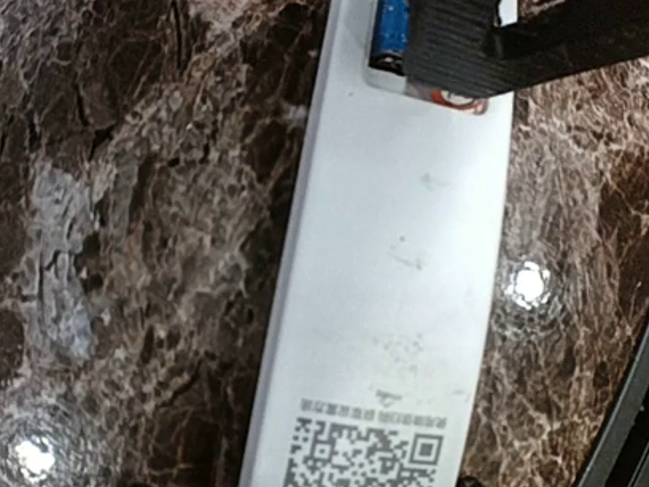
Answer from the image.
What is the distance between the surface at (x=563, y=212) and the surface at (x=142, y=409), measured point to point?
About 10.0 cm

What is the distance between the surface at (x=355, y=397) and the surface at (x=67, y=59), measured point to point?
About 8.7 cm

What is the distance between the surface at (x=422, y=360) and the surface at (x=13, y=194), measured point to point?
About 8.3 cm

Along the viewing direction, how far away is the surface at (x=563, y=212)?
About 11.8 cm

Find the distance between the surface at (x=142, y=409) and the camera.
About 9.8 cm

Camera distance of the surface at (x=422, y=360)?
About 8.6 cm

